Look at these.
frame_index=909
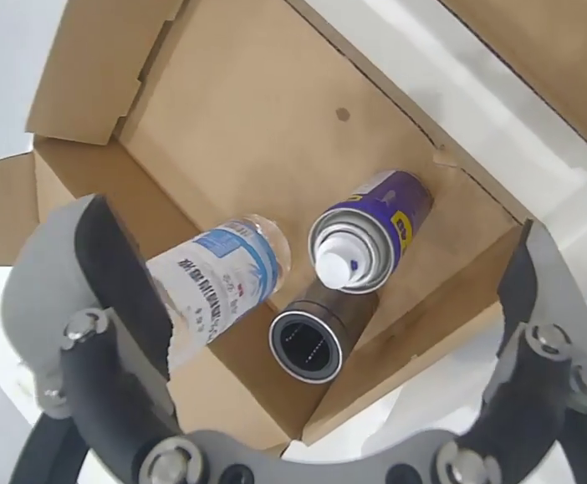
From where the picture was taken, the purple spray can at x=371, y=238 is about 17.5 cm away.
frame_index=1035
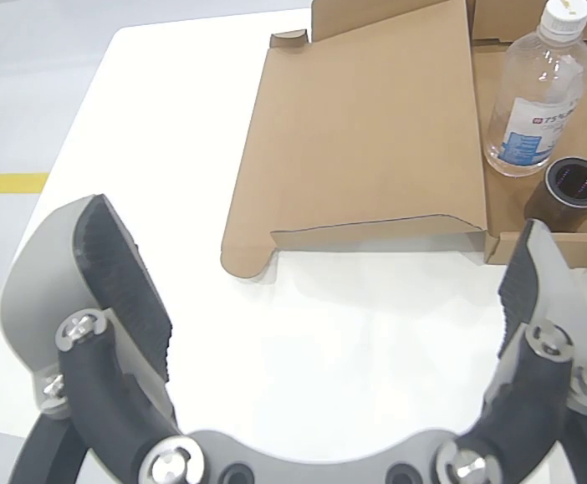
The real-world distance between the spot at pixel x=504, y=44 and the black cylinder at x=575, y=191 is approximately 24.7 cm.
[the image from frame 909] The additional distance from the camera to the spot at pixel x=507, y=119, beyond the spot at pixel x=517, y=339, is 13.2 cm.
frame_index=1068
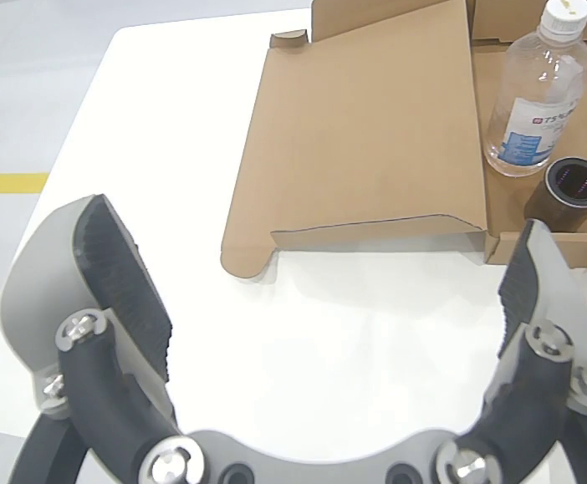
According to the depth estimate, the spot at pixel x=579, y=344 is 8.4 cm from the camera.
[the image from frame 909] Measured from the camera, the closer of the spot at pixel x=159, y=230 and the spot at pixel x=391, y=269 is the spot at pixel x=391, y=269.
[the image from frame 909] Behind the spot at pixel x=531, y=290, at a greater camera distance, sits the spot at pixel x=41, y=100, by 19.9 cm.
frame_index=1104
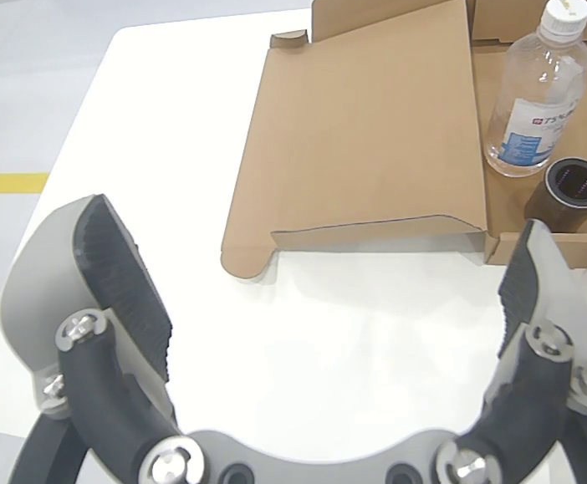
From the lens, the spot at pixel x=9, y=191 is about 169.8 cm away.
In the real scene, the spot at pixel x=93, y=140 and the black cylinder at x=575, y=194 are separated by 58.9 cm, point to point.
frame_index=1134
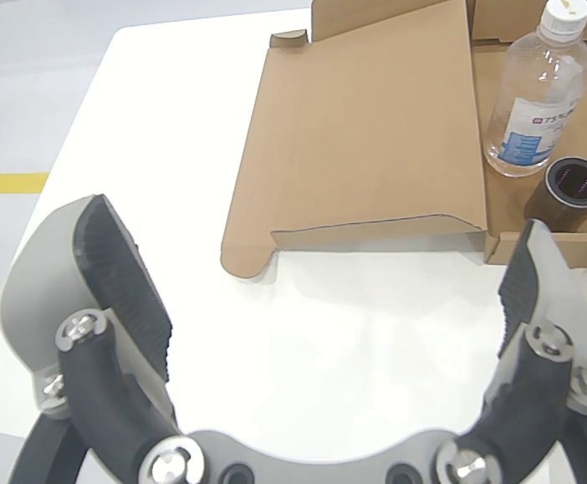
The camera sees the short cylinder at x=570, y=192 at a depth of 32.7 cm.
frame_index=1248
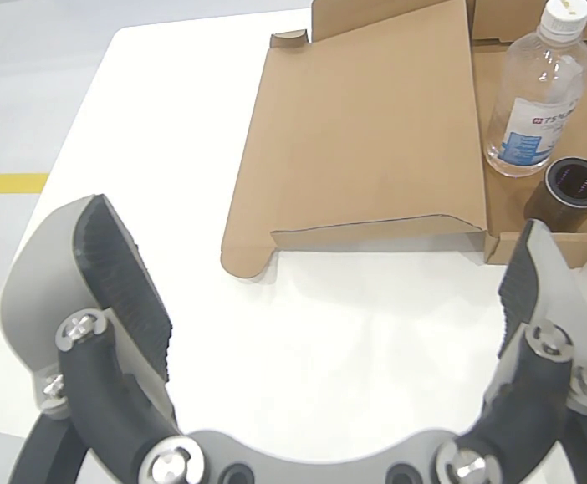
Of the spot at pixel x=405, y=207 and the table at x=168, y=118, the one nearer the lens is the spot at pixel x=405, y=207.
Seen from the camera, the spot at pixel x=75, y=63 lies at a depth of 197.2 cm.
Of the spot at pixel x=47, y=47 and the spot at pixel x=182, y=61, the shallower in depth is the spot at pixel x=182, y=61.
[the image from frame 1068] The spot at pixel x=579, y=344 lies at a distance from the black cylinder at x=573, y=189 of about 30.8 cm.
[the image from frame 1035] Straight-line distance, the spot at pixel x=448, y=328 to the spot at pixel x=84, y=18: 257.7 cm.
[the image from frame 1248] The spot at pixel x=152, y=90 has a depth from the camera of 57.6 cm.
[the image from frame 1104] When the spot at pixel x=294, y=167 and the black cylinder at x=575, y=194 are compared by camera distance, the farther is the spot at pixel x=294, y=167.
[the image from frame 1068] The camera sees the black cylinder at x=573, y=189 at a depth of 32.5 cm.
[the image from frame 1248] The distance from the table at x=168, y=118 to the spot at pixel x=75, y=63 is 185.1 cm.
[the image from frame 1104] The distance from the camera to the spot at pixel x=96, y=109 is 58.9 cm.
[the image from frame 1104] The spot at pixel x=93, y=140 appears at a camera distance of 56.6 cm.
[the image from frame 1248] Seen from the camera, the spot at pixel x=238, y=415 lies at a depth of 38.1 cm.
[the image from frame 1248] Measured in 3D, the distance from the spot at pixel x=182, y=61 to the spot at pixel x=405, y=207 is 42.6 cm.
